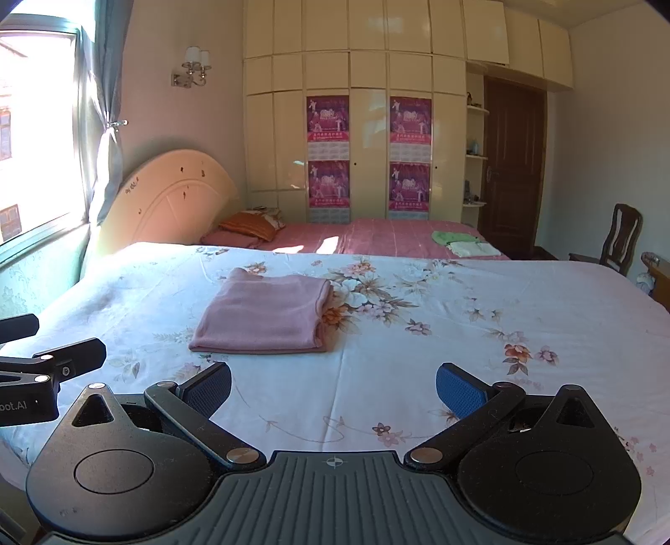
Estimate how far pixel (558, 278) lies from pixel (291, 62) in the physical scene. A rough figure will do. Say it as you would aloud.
two hundred seventy-six centimetres
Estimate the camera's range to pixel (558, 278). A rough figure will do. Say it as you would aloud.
seventy-six centimetres
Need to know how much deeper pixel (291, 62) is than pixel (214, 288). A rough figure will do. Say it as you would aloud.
one hundred fifty-two centimetres
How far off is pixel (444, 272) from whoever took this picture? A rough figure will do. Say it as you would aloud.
eighty-two centimetres
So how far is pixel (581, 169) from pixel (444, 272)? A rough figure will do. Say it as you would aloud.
two hundred ninety centimetres
